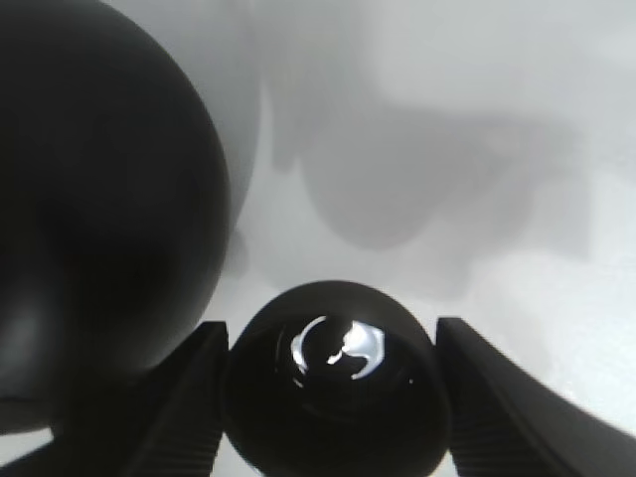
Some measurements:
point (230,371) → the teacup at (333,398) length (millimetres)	31
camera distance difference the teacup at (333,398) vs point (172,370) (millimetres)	36
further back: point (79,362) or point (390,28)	point (390,28)
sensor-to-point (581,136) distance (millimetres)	146
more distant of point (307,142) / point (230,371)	point (307,142)
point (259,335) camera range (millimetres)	117
